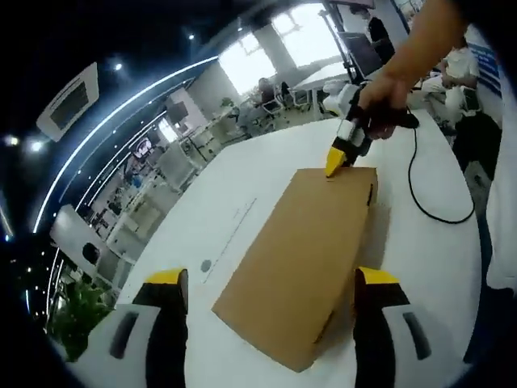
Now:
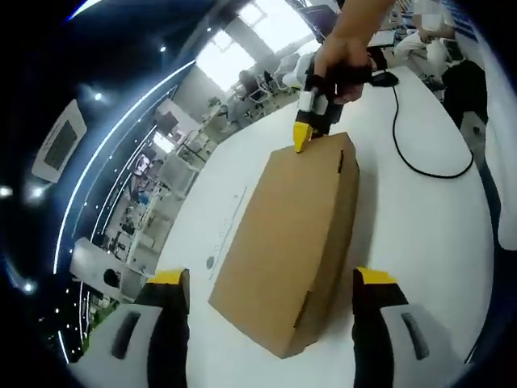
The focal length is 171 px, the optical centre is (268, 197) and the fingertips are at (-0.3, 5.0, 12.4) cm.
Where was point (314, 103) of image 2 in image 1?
[353, 134]
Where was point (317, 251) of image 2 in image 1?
[342, 275]
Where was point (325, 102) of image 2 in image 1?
[362, 135]
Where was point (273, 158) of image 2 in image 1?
[299, 176]
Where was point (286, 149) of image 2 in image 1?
[314, 170]
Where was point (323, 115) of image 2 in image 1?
[358, 147]
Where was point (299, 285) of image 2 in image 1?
[322, 307]
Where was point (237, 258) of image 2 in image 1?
[251, 269]
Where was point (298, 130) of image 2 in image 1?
[333, 156]
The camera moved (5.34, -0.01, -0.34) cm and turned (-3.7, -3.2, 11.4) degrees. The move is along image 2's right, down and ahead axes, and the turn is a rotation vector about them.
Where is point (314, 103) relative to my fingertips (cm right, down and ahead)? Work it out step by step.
Match in image 1: (353, 134)
Lens distortion: too large to triangulate
Depth ≈ 22.7 cm
Right of the camera ≈ 7.1 cm
Down from the camera ≈ -14.3 cm
From the fingertips = (right, down, depth) − fingertips = (7.1, -14.3, 22.7) − (-0.3, 5.0, 12.4) = (7.4, -19.3, 10.3) cm
Between the fingers? no
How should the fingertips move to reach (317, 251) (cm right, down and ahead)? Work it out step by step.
Match in image 1: (342, 275)
Lens distortion: too large to triangulate
Depth ≈ 16.1 cm
Right of the camera ≈ 4.9 cm
Down from the camera ≈ 5.5 cm
From the fingertips = (right, down, depth) − fingertips = (4.9, 5.5, 16.1) − (-0.3, 5.0, 12.4) = (5.2, 0.5, 3.7) cm
Between the fingers? no
